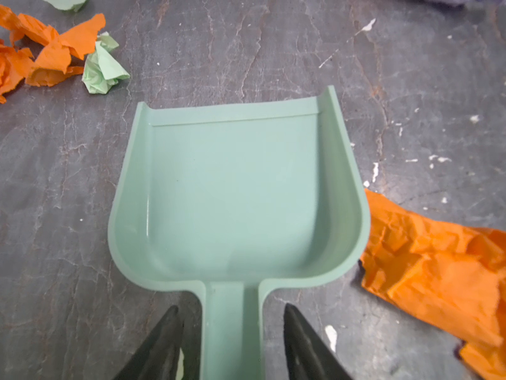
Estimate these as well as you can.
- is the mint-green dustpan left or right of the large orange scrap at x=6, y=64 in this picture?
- Right.
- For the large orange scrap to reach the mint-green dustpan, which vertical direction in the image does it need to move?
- Down.
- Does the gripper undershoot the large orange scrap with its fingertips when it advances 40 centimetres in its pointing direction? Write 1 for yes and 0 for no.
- 0
